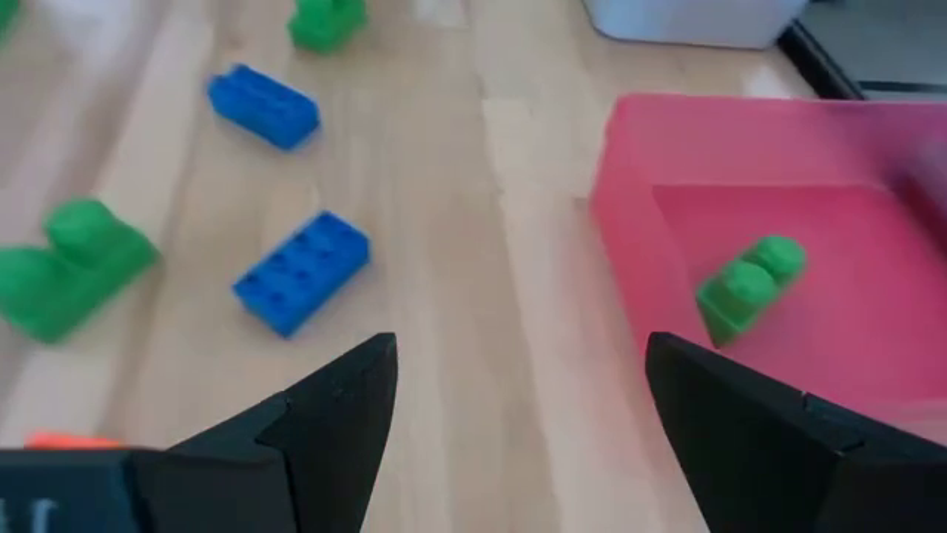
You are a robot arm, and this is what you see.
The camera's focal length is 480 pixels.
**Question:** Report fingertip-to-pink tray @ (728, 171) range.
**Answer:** Approximately 269 millimeters.

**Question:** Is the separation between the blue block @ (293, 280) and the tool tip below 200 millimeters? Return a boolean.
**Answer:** True

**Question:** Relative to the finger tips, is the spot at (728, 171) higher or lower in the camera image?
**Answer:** Higher.

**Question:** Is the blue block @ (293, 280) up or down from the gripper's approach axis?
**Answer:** Down.

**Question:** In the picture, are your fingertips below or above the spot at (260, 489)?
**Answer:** Above.

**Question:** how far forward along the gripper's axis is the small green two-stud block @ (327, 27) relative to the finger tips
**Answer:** Approximately 280 millimeters.

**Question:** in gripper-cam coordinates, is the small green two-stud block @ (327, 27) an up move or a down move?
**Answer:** Up.

